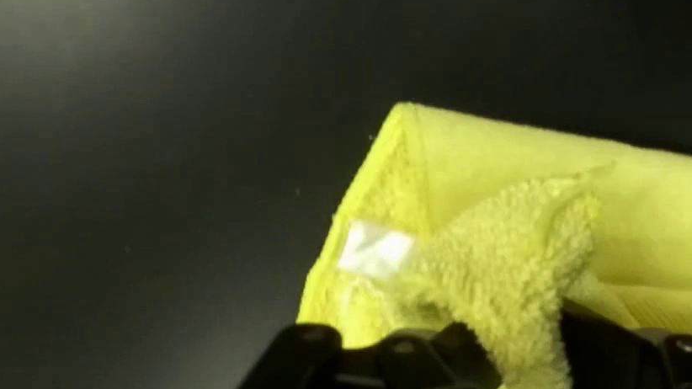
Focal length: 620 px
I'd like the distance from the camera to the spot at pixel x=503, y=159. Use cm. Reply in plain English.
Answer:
Close to 18.8 cm.
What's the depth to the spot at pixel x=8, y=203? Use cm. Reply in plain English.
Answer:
It's roughly 24.2 cm from the lens.
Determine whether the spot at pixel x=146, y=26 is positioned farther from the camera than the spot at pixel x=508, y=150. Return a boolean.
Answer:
true
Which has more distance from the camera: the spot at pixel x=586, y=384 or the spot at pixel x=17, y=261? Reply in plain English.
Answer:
Farther: the spot at pixel x=17, y=261
